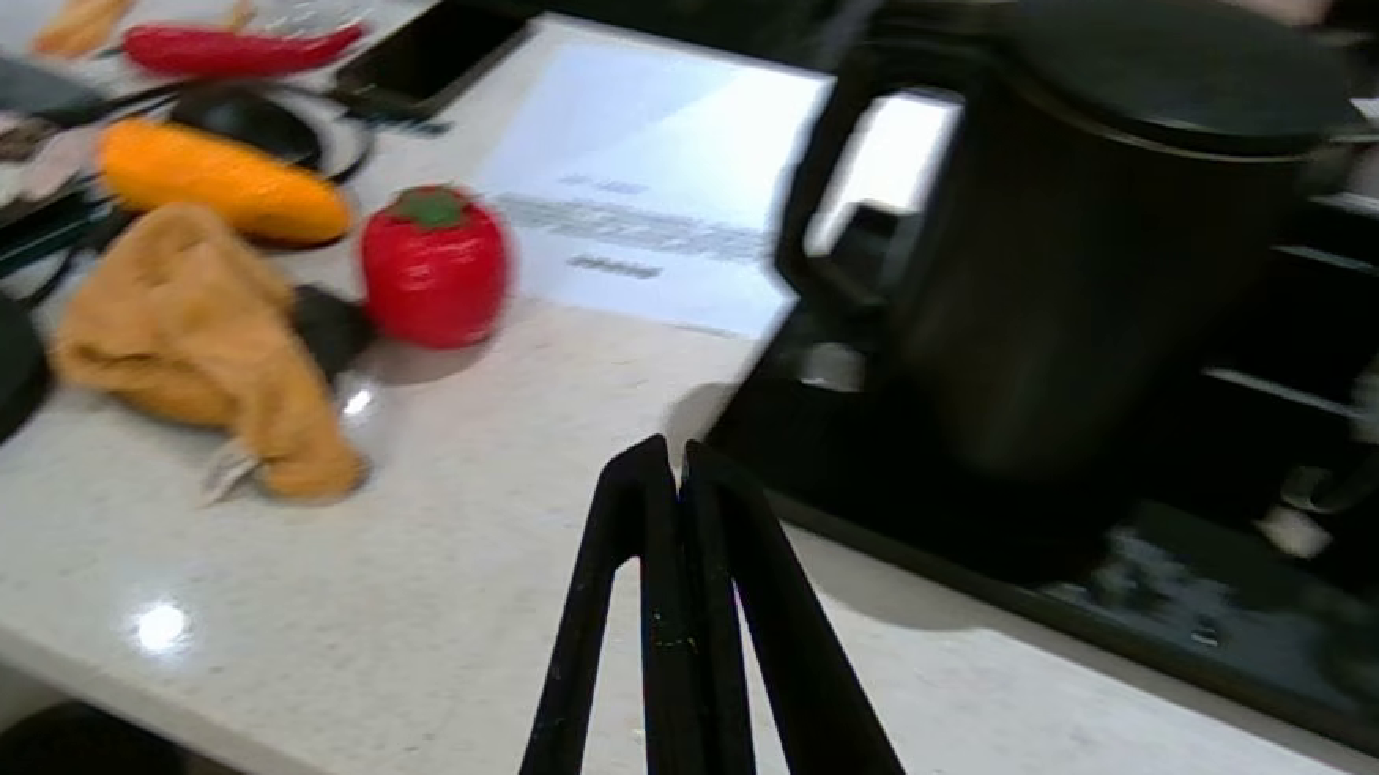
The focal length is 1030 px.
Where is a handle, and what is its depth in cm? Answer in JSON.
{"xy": [925, 41], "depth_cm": 34.4}
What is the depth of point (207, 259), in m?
0.436
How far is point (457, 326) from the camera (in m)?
0.484
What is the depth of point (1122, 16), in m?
0.342
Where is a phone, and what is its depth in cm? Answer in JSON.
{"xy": [407, 77], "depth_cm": 67.0}
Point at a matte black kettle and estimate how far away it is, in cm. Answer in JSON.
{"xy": [1157, 104], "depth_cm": 31.1}
